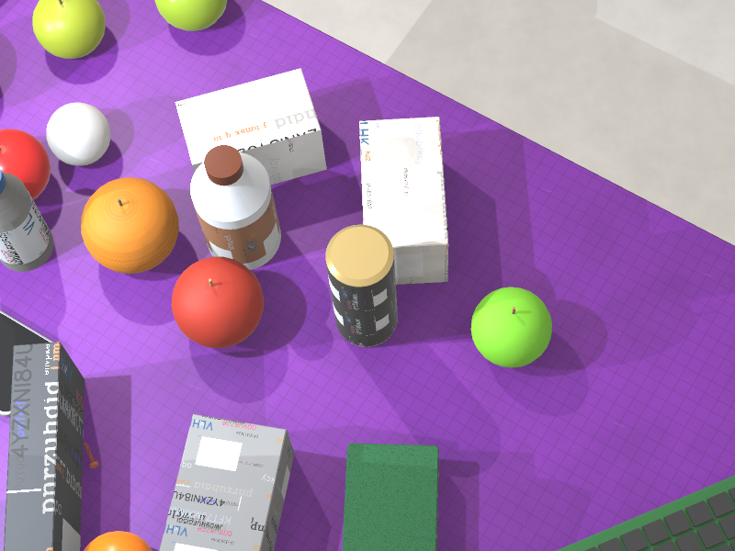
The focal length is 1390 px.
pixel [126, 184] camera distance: 1.176m
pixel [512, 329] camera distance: 1.119m
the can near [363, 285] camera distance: 1.063m
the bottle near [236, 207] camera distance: 1.124m
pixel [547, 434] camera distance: 1.143m
